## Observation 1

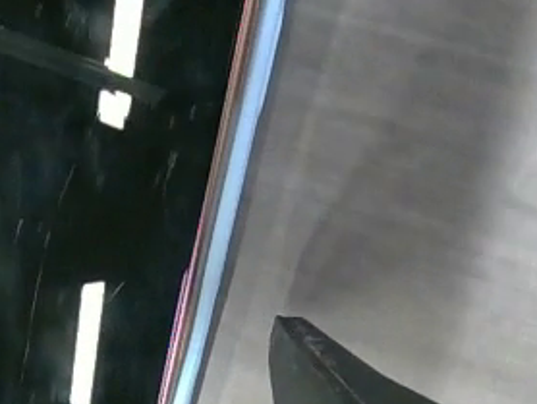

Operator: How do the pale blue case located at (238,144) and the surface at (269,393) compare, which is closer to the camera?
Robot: pale blue case located at (238,144)
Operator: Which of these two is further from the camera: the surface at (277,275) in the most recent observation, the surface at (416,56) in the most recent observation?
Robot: surface at (277,275) in the most recent observation
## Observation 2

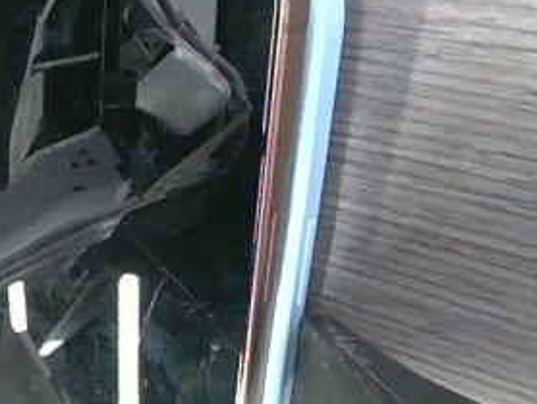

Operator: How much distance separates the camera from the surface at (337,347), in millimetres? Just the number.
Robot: 123
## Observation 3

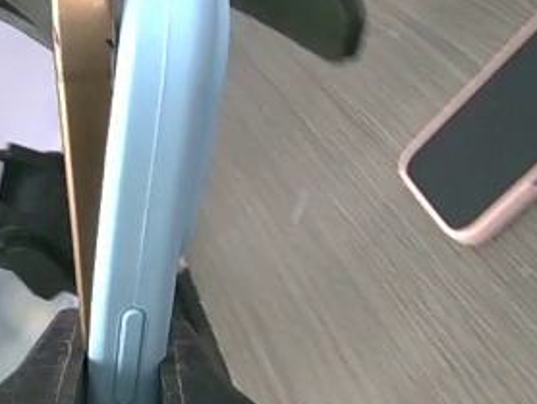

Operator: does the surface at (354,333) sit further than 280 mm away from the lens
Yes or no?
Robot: Yes.
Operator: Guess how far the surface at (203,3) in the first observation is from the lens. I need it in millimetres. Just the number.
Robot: 118
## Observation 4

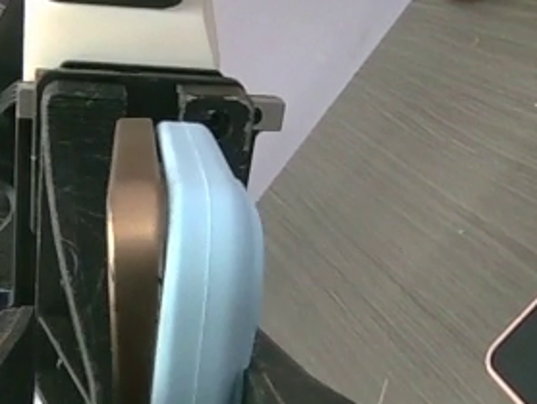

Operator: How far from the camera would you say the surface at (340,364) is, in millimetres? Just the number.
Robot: 568
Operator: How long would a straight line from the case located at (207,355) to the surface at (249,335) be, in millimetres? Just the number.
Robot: 7
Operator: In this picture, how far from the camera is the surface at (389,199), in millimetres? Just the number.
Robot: 628
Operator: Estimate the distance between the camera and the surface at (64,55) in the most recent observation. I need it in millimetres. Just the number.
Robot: 215
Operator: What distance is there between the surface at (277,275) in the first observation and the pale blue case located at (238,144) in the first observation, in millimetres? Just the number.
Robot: 36
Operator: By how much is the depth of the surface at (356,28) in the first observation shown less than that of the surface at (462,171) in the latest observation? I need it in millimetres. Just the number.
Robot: 447
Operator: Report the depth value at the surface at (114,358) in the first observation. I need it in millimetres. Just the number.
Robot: 150
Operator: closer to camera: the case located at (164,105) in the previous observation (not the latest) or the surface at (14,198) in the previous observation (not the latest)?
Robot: case located at (164,105) in the previous observation (not the latest)
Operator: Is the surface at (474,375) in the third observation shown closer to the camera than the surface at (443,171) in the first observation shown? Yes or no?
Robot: No.
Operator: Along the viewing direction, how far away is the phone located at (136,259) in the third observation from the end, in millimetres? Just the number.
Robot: 143
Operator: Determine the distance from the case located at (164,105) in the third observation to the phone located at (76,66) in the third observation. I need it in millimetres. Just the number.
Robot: 14
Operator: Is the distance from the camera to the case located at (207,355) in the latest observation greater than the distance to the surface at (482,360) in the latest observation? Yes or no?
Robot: No.
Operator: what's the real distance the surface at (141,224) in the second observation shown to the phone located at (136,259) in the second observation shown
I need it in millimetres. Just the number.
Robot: 8
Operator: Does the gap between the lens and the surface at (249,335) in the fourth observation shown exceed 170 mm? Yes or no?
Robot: No.
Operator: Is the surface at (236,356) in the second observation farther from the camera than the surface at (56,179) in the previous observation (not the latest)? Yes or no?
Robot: No.
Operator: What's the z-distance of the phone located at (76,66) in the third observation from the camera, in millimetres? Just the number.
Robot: 98
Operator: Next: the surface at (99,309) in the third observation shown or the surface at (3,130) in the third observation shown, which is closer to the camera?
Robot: surface at (99,309) in the third observation shown
